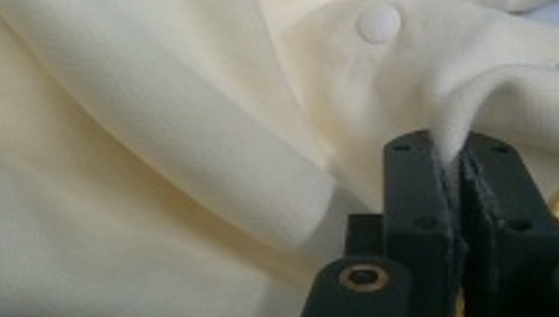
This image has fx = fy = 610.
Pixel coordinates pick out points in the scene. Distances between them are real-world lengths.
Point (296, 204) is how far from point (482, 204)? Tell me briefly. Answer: About 3.2cm.
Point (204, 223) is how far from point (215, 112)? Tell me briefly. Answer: About 2.6cm.
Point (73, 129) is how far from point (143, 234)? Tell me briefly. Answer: About 2.3cm.
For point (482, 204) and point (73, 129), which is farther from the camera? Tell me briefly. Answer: I'd go with point (73, 129).
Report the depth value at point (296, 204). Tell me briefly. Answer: Roughly 10.0cm from the viewpoint.
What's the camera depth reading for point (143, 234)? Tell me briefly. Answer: Roughly 11.5cm from the viewpoint.
